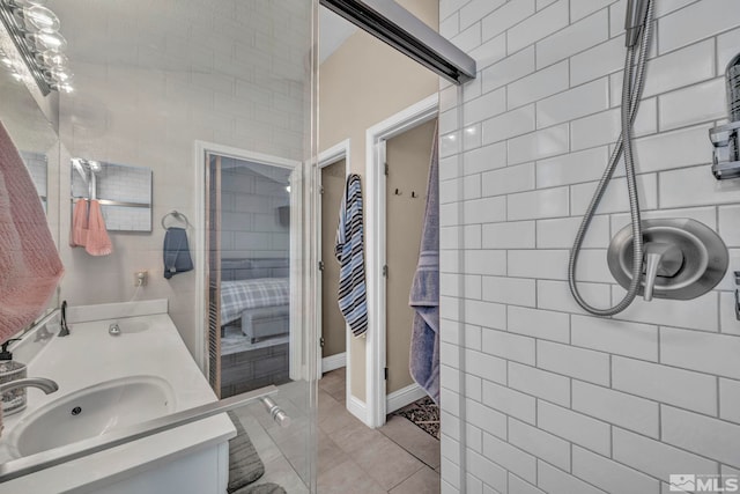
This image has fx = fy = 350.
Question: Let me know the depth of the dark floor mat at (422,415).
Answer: 2.33 meters

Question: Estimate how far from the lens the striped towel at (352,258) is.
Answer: 2.33 meters

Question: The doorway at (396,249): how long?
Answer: 2.11 meters

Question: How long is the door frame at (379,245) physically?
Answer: 1.96 meters

